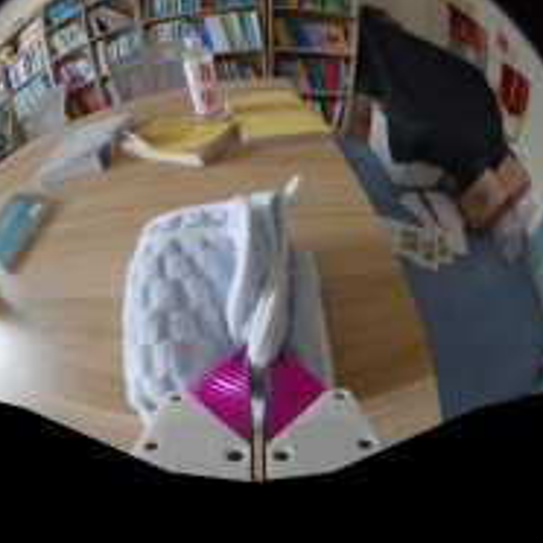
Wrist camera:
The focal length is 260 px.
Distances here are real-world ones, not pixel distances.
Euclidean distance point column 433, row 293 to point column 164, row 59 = 178.8cm
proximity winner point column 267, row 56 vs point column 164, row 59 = point column 164, row 59
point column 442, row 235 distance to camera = 127.1cm
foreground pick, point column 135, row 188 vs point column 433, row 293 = point column 135, row 188
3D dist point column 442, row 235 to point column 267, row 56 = 158.9cm
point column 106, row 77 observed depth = 111.9cm
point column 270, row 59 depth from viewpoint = 124.8cm
